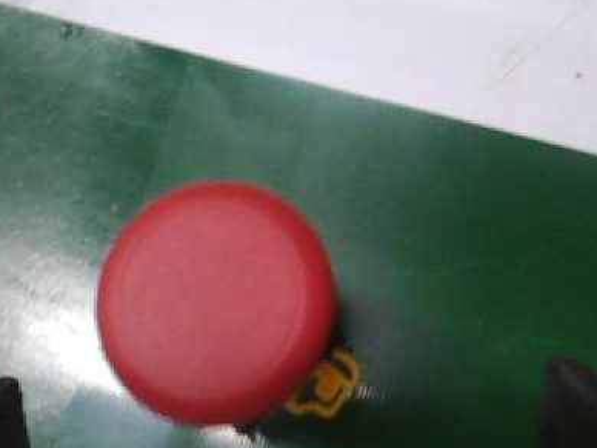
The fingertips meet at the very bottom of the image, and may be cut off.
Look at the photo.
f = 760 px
(1) Is the red button located at <216, 302> at a distance of less than 10 mm from the tips of the gripper fingers? Yes or no?
Solution: no
